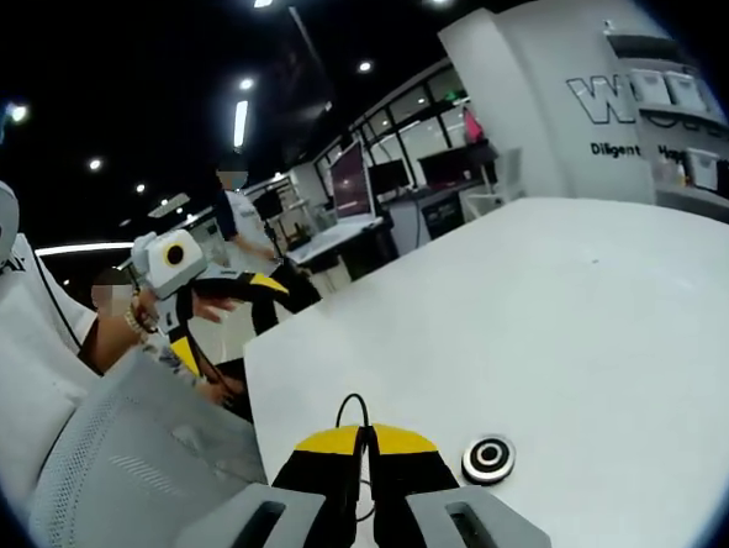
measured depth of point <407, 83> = 3.140 m
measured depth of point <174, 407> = 0.210 m
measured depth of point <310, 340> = 0.453 m
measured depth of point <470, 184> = 2.185 m
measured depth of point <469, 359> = 0.273 m
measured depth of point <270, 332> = 0.548 m
